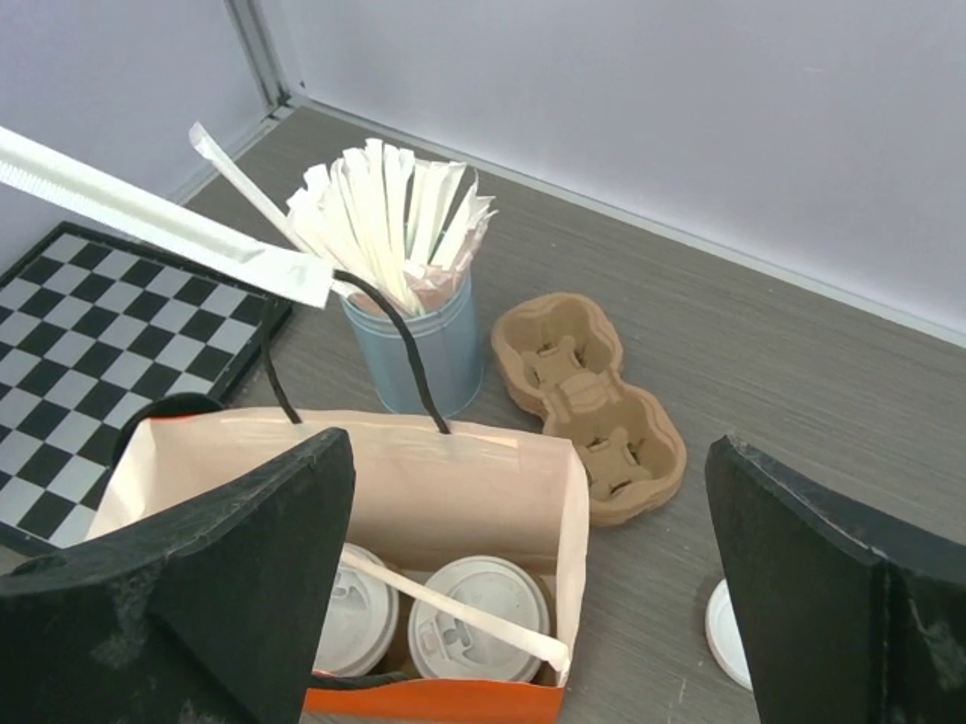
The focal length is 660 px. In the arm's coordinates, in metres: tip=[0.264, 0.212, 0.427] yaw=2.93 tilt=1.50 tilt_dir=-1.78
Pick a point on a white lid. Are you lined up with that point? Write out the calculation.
White lid: at (485, 581)
Going straight down, the gripper lands at: (535, 632)
Error right in the image: about -0.033 m
Error up in the image: about 0.063 m
Image right, in the arm's axes = (cos(yaw), sin(yaw)) = (cos(2.93), sin(2.93)) = (-0.978, 0.210)
Image up, in the arm's axes = (-sin(yaw), cos(yaw)) = (-0.210, -0.978)
Move = error right * image right + error up * image up = -0.033 * (-0.978, 0.210) + 0.063 * (-0.210, -0.978) = (0.019, -0.069) m
Goal = tip + move = (0.264, 0.212) + (0.019, -0.069) = (0.283, 0.143) m
Length of the move = sqrt(0.019^2 + (-0.069)^2) = 0.072 m
Lined up (within 0.02 m)? 0.072 >= 0.02, so no
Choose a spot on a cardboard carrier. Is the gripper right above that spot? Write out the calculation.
Cardboard carrier: at (467, 489)
Going straight down, the gripper lands at: (535, 632)
Error right in the image: about -0.040 m
Error up in the image: about 0.095 m
Image right, in the arm's axes = (cos(yaw), sin(yaw)) = (cos(2.93), sin(2.93)) = (-0.978, 0.210)
Image up, in the arm's axes = (-sin(yaw), cos(yaw)) = (-0.210, -0.978)
Move = error right * image right + error up * image up = -0.040 * (-0.978, 0.210) + 0.095 * (-0.210, -0.978) = (0.019, -0.101) m
Goal = tip + move = (0.264, 0.212) + (0.019, -0.101) = (0.283, 0.111) m
Length of the move = sqrt(0.019^2 + (-0.101)^2) = 0.103 m
Lined up (within 0.02 m)? 0.103 >= 0.02, so no
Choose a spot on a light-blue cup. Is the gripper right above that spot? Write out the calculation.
Light-blue cup: at (444, 331)
Going straight down, the gripper lands at: (535, 632)
Error right in the image: about -0.074 m
Error up in the image: about 0.259 m
Image right, in the arm's axes = (cos(yaw), sin(yaw)) = (cos(2.93), sin(2.93)) = (-0.978, 0.210)
Image up, in the arm's axes = (-sin(yaw), cos(yaw)) = (-0.210, -0.978)
Move = error right * image right + error up * image up = -0.074 * (-0.978, 0.210) + 0.259 * (-0.210, -0.978) = (0.018, -0.269) m
Goal = tip + move = (0.264, 0.212) + (0.018, -0.269) = (0.282, -0.057) m
Length of the move = sqrt(0.018^2 + (-0.269)^2) = 0.270 m
Lined up (within 0.02 m)? 0.270 >= 0.02, so no
